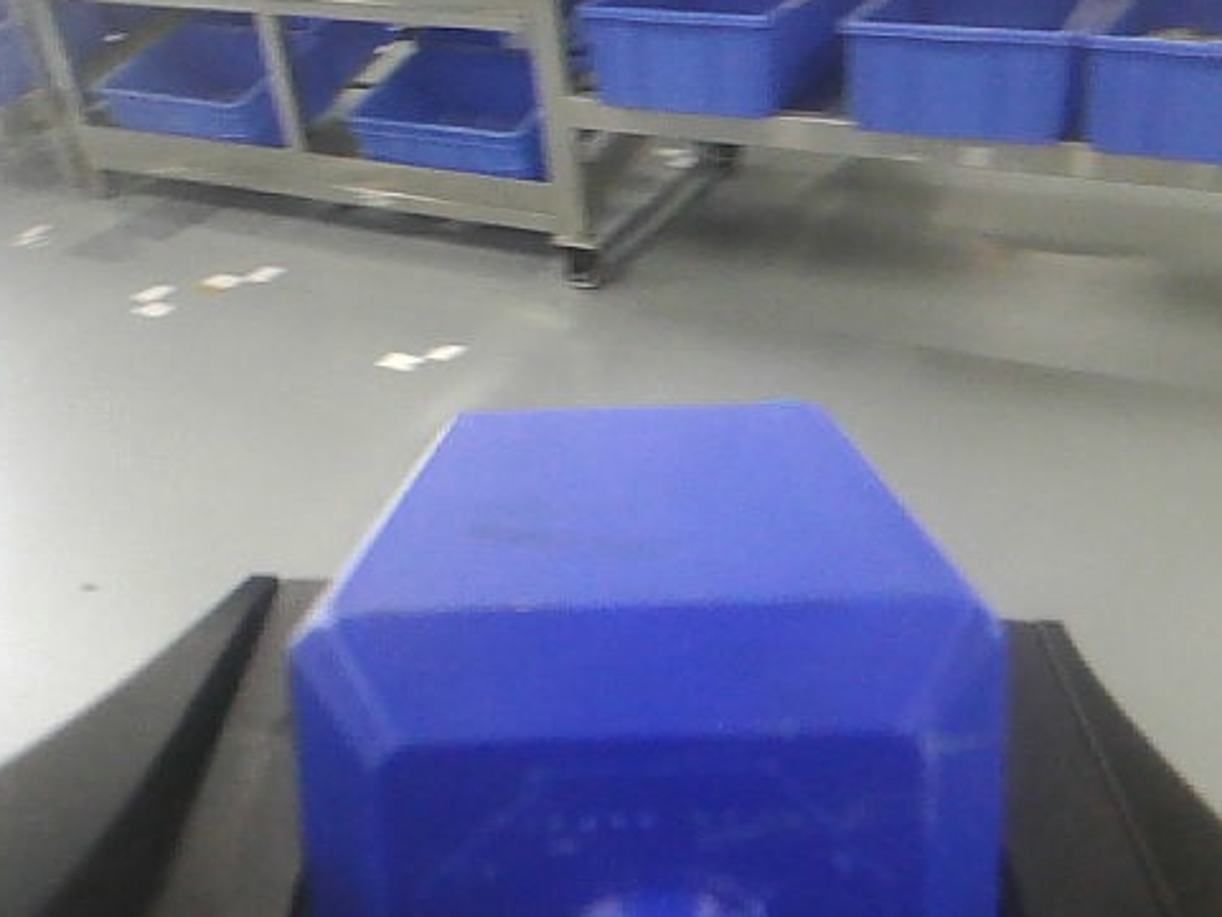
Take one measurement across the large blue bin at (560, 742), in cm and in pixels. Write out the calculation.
Real size ≈ 4.5 cm
Edge pixels: (298, 742), (999, 742)
Apparent size = 999 - 298 = 701 px
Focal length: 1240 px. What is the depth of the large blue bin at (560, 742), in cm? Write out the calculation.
Depth = focal length × real size / apparent size = 1240 × 4.5 / 701 = 8.0 cm
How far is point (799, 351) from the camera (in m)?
2.182
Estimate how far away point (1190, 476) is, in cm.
178.1
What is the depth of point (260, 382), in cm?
226.1
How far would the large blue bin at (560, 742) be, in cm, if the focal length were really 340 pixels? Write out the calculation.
Depth = focal length × real size / apparent size = 340 × 4.5 / 701 = 2.2 cm
